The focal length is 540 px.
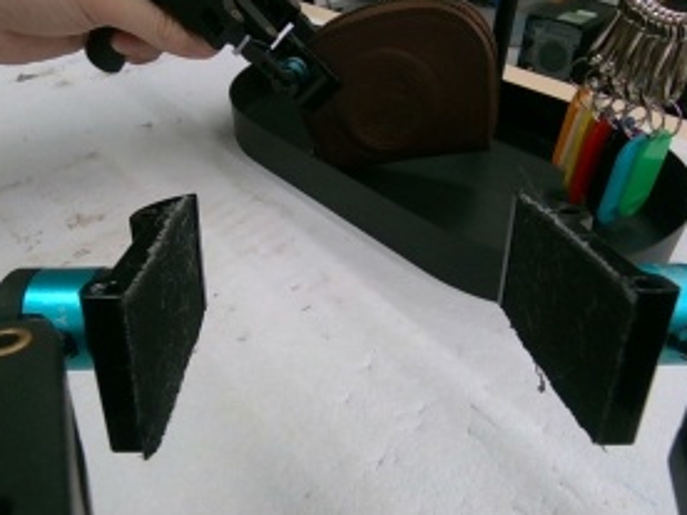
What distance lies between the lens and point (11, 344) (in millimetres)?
69

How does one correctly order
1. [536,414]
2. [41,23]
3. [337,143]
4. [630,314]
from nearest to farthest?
[630,314] < [536,414] < [41,23] < [337,143]

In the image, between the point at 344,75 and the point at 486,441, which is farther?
the point at 344,75

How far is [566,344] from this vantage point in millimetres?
91

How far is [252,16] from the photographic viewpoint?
0.277m

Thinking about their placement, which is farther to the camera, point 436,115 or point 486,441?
point 436,115

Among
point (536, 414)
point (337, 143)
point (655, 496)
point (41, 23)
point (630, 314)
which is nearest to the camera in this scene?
point (630, 314)

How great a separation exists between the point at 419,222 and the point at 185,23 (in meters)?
0.148

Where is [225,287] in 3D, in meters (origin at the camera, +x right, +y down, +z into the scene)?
(-0.057, 0.014, 0.259)

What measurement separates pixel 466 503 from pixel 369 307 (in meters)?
0.095

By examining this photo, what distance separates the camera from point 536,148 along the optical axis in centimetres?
35.3

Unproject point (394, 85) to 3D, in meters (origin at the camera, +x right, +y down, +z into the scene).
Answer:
(0.027, -0.092, 0.292)

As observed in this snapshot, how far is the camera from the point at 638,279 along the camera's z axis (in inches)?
2.98

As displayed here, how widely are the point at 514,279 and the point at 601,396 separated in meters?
0.035

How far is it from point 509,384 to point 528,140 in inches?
7.77

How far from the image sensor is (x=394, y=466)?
0.191 meters

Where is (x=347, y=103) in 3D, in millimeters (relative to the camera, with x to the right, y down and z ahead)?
(2, -86, 304)

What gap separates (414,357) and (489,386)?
0.031m

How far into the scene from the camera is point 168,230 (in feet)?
0.299

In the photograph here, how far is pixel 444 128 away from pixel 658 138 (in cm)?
10.0

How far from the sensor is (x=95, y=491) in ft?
0.594

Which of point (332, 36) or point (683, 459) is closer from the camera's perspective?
point (683, 459)

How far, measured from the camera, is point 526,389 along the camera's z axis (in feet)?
0.707
